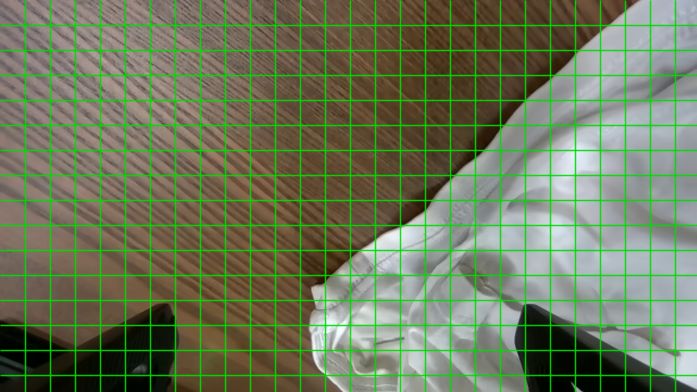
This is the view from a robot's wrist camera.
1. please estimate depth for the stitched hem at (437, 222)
6.5 in
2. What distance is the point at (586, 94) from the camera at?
5.0 in
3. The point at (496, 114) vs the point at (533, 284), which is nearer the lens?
the point at (496, 114)
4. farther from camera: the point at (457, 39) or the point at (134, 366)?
the point at (457, 39)
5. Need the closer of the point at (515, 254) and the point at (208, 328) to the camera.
the point at (515, 254)
